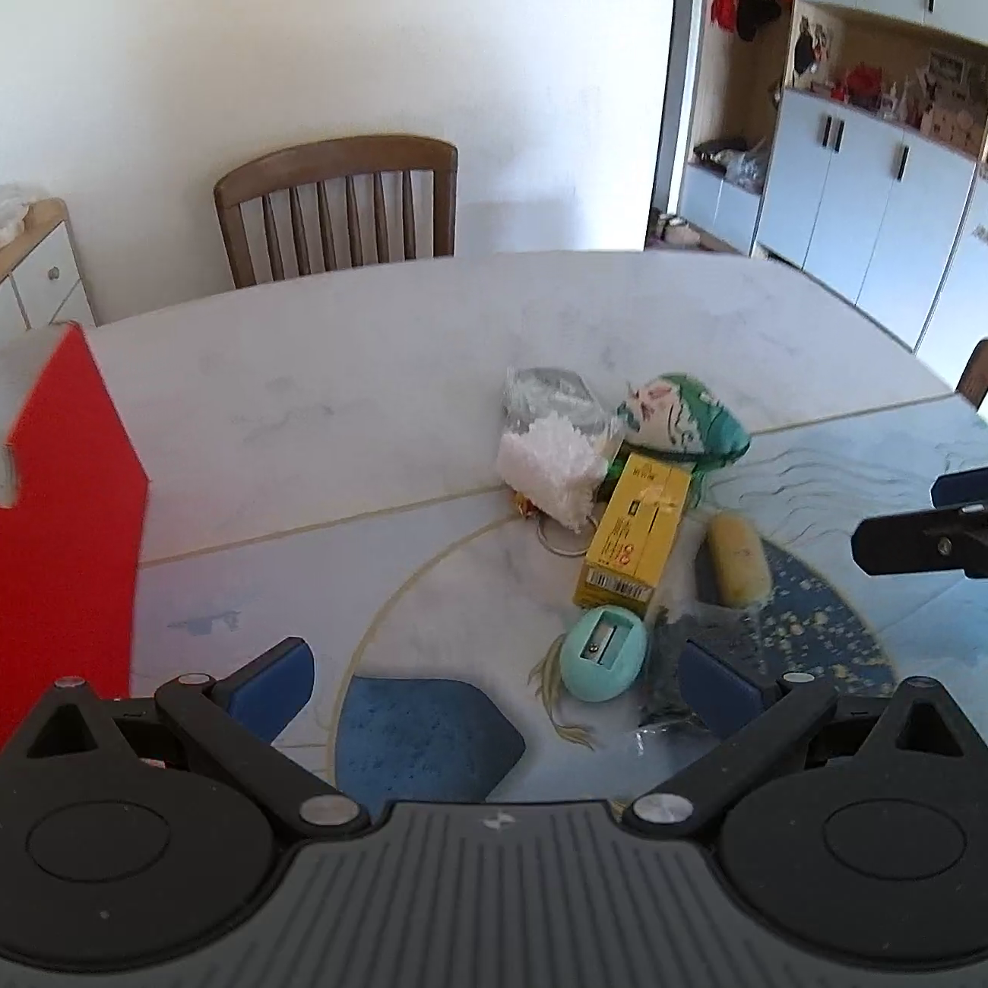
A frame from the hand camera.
width of the teal egg-shaped sharpener (cm): 3.1
required jaw opening for the yellow box (cm): 3.1
